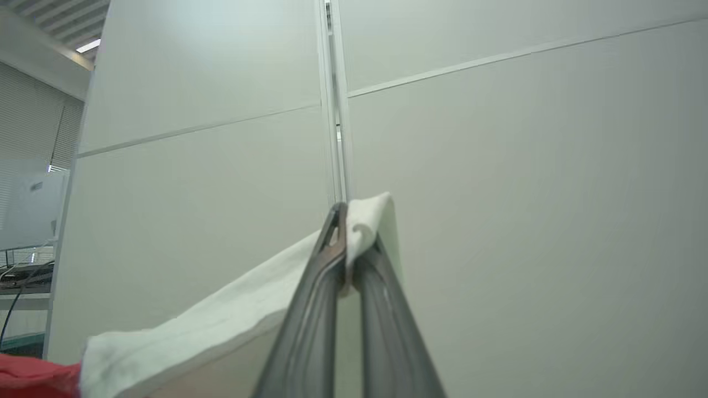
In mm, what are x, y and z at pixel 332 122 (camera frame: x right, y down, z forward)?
(-52, -187, 691)

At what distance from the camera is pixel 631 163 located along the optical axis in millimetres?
538

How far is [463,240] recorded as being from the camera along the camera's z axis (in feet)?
2.00

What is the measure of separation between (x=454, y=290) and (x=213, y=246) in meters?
0.60

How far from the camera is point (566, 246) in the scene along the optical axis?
21.84 inches

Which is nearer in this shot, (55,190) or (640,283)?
(640,283)

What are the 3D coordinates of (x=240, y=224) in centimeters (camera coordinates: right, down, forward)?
(-28.9, 7.2, 69.8)

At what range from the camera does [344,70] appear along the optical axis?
0.72m

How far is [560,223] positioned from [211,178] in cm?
84.7

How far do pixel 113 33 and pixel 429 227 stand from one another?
4.218 feet

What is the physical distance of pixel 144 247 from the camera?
0.75 m

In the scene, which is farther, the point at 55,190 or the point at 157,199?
the point at 55,190

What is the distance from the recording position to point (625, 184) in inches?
21.18

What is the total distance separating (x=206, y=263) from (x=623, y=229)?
0.95 m

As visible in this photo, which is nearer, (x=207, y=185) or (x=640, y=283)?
(x=640, y=283)

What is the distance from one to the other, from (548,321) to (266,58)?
0.94m

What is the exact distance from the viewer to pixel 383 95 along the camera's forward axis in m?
0.71

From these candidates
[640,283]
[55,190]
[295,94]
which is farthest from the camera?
[55,190]

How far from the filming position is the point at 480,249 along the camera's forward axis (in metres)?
0.60

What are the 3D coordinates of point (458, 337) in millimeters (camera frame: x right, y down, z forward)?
(230, 308, 586)

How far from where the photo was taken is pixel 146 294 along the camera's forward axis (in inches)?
28.66

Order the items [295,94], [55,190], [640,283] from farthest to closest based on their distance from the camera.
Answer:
1. [55,190]
2. [295,94]
3. [640,283]

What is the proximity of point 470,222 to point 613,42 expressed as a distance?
1.693 ft
